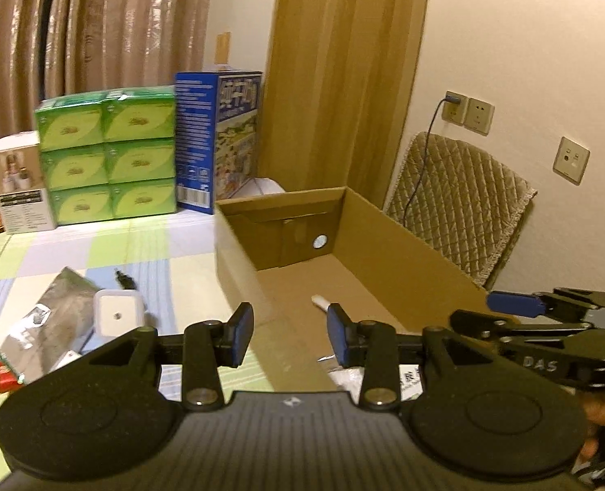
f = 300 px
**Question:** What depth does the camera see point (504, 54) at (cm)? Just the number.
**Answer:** 55.1

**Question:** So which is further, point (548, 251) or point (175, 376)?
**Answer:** point (548, 251)

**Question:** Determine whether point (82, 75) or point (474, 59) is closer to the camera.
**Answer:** point (474, 59)

